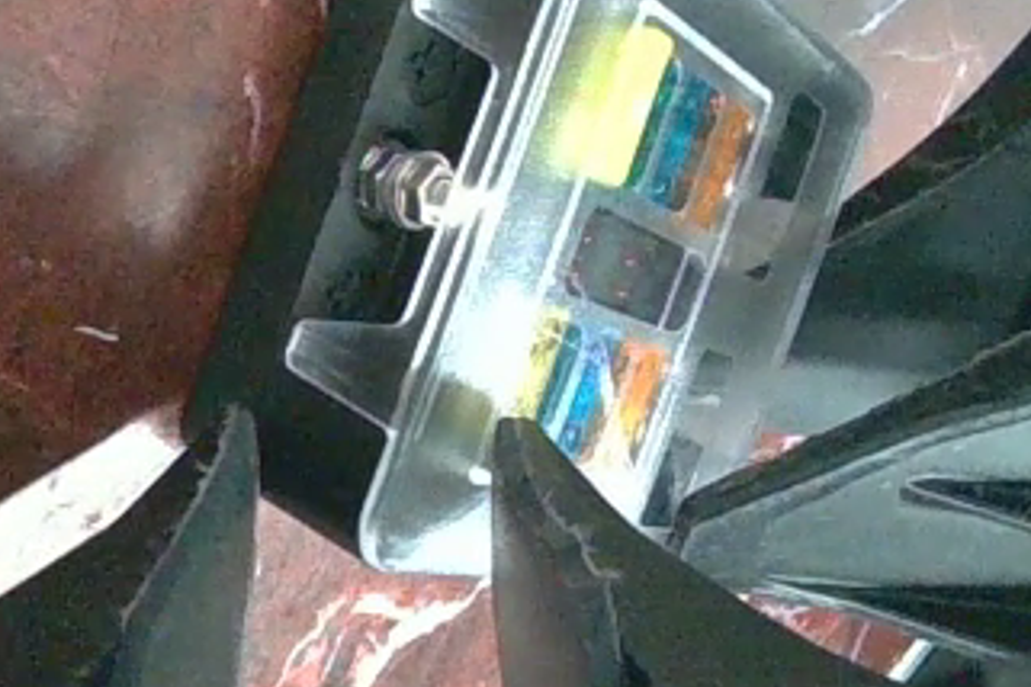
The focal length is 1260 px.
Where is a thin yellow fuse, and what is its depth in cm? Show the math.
Location: (615, 94)
Edge pixels: (588, 175), (643, 24)
Size in the image = sqrt((643 - 588)**2 + (175 - 24)**2) = 161 px
Actual size ~ 1.9 cm
Distance = focal length * actual size / size in the image = 1260 * 1.9 / 161 = 14.9 cm
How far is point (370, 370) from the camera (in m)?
0.143
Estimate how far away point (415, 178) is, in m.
0.143
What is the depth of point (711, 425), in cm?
18.7
